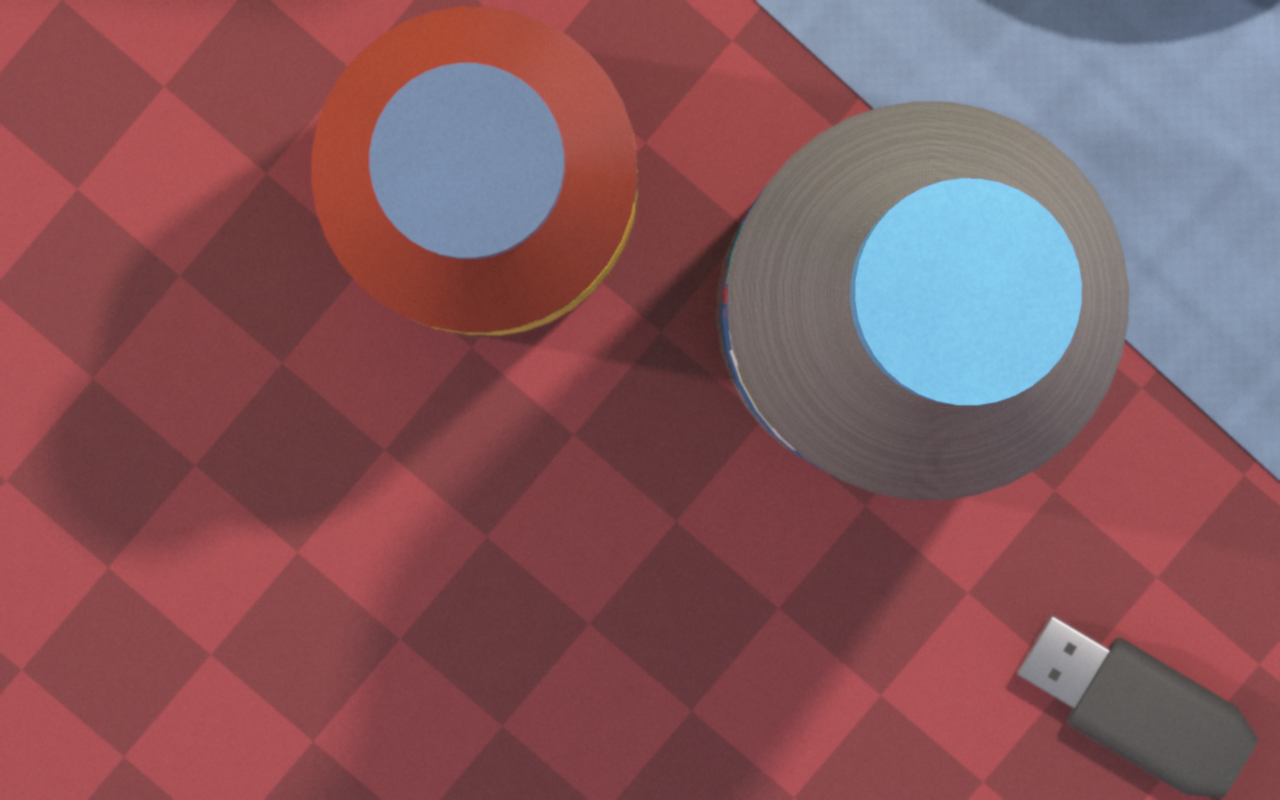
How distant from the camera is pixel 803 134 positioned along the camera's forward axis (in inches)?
36.21

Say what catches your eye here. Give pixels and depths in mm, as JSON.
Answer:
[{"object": "plug", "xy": [1142, 709], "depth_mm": 912}]

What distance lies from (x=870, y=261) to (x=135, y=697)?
27.1 centimetres

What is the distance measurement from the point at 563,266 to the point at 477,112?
0.038 metres

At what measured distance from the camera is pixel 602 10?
920 millimetres

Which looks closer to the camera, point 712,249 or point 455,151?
point 455,151

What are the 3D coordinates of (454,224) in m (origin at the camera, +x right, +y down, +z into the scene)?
(-0.029, -0.027, 0.802)

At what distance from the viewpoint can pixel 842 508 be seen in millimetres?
920

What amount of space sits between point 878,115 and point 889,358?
97 millimetres

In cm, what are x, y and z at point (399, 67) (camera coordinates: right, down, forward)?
(-3.8, -5.3, 82.6)

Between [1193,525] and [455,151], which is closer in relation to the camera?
[455,151]

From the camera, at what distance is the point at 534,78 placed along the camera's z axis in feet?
2.694

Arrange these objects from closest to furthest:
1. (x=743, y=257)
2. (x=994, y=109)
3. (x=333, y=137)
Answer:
(x=743, y=257) → (x=333, y=137) → (x=994, y=109)

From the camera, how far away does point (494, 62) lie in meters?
0.821

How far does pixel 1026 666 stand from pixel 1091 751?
0.068 feet

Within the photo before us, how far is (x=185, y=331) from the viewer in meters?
0.920

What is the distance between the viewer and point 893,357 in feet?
2.257

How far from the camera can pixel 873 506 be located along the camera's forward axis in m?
0.920
